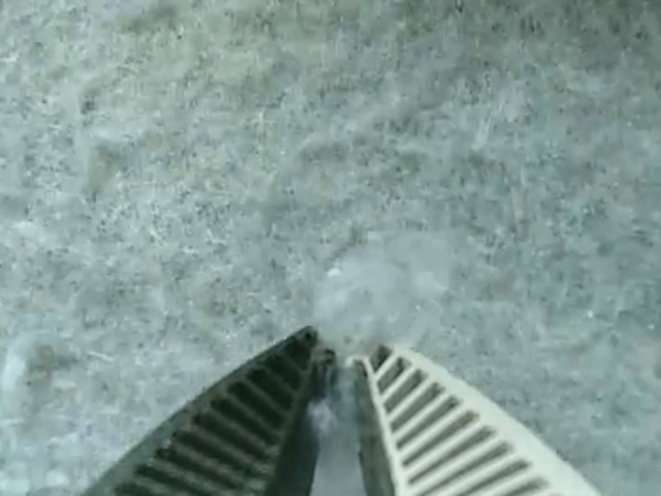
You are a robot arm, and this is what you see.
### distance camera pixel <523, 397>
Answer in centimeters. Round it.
14 centimeters

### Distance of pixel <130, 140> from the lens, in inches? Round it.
6 inches

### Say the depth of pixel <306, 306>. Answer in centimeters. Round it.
15 centimeters

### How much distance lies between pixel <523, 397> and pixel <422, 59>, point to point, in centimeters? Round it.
7 centimeters

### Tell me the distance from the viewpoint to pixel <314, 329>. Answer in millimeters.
146 millimeters

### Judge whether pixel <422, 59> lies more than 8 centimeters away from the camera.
Yes

